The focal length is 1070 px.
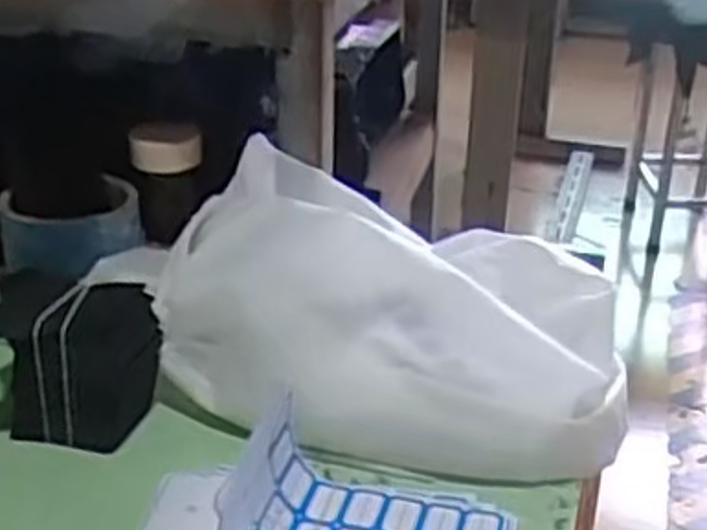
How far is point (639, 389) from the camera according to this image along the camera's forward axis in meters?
2.15

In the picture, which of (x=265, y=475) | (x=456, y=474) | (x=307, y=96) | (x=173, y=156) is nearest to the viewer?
(x=265, y=475)

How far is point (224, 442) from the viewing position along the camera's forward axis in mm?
734

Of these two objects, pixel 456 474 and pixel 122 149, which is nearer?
pixel 456 474

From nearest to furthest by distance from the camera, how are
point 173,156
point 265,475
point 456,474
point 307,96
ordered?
1. point 265,475
2. point 456,474
3. point 307,96
4. point 173,156

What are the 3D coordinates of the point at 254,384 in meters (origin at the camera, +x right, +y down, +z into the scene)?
(-0.068, 0.082, 0.730)

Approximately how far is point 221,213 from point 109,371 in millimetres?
171

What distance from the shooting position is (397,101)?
137.4cm

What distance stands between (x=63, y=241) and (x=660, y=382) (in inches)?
64.12

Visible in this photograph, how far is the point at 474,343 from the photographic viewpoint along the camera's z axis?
27.25 inches

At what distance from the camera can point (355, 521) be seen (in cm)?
65.3

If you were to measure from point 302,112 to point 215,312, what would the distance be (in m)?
0.16

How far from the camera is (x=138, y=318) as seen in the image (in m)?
0.72

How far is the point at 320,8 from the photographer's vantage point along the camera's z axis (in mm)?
757

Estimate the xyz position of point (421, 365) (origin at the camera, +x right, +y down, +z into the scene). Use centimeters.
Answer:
(4.5, 6.7, 70.3)

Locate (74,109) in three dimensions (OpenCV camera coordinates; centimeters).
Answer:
(-23.2, -12.9, 90.4)

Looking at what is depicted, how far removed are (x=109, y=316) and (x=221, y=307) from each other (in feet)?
0.25

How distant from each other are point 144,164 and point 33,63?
0.13m

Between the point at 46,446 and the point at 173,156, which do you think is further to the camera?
the point at 173,156

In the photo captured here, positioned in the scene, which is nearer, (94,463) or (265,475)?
(265,475)

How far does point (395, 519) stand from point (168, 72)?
43.5cm

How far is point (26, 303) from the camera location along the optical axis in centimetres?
72.4

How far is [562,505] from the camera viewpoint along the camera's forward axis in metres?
0.68
